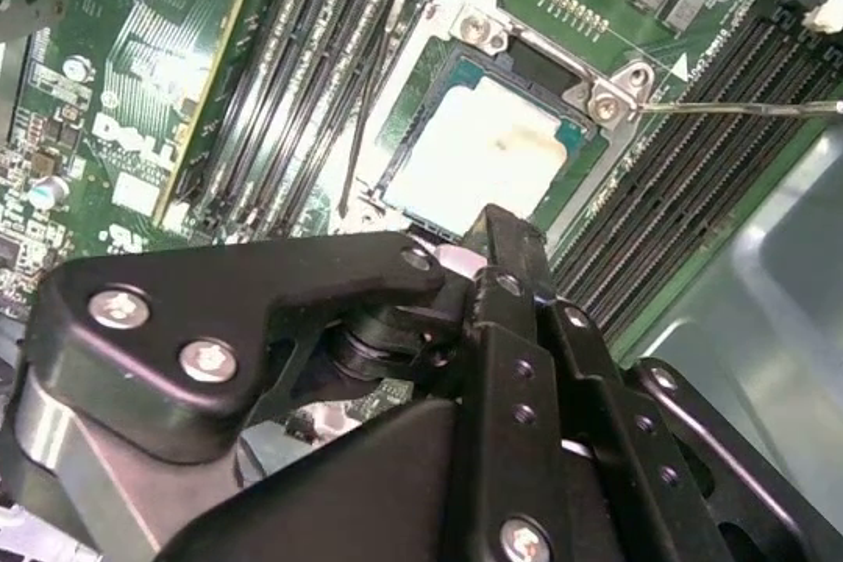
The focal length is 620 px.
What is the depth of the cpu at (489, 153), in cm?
20.3
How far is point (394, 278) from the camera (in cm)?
10.4
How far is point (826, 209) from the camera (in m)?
0.19
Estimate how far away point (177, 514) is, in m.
0.06
